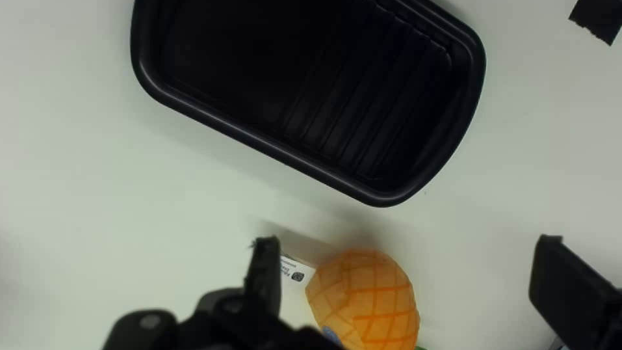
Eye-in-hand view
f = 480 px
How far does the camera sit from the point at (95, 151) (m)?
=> Approx. 0.357 m.
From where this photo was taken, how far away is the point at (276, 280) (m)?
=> Approx. 0.140 m.
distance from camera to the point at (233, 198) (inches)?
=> Approx. 15.1 in.
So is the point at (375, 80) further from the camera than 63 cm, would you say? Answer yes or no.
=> No.
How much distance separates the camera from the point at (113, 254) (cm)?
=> Approx. 37.9 cm.
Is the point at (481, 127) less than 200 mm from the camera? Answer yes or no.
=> No.
